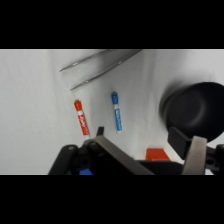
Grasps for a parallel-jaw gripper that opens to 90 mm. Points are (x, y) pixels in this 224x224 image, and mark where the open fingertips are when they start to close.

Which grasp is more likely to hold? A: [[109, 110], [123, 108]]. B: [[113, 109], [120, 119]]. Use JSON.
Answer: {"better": "A", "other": "too_narrow"}

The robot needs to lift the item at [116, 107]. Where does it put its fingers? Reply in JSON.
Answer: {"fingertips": [[110, 115], [123, 113]]}

